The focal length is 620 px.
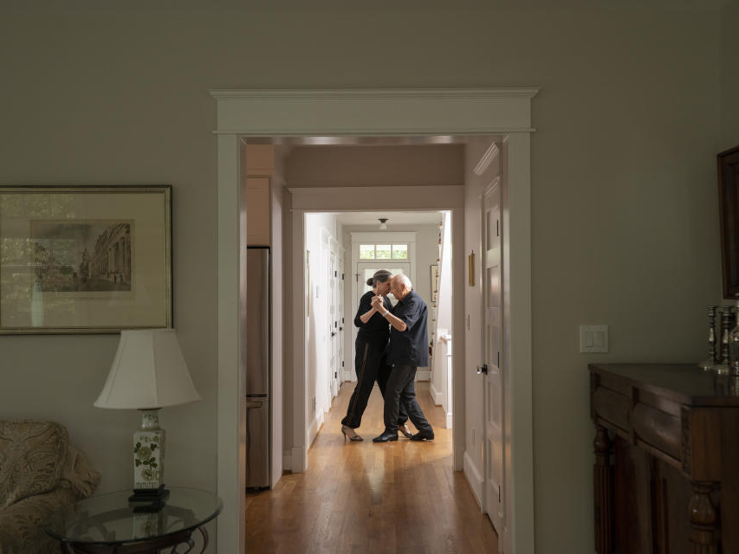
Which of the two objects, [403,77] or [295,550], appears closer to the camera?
[403,77]

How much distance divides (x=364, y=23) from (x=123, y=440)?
203cm

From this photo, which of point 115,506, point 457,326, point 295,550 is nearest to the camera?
point 115,506

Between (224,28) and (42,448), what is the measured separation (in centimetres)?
185

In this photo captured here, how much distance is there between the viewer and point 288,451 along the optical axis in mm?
4788

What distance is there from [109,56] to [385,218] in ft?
20.9

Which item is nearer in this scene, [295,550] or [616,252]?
[616,252]

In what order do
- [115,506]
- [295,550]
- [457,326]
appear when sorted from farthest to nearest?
[457,326] > [295,550] > [115,506]

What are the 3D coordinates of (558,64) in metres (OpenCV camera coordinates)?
(0.80, -0.91, 2.62)

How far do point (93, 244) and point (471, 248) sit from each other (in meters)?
2.55

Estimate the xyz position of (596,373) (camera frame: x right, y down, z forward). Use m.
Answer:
(0.91, 0.39, 2.48)

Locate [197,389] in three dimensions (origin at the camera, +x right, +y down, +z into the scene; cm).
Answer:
(-72, 47, 262)

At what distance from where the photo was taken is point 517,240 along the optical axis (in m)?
2.59

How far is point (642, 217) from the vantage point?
2.60 meters

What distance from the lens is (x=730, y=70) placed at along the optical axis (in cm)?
251

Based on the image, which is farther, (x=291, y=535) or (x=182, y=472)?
(x=291, y=535)

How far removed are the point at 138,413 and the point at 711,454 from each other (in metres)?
2.13

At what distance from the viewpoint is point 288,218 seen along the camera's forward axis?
480cm

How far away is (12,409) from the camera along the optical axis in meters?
2.64

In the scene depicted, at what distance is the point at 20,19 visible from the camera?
268 cm

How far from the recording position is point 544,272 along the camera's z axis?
260 cm

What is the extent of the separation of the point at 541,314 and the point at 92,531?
1856 mm

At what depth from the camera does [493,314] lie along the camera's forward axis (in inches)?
138
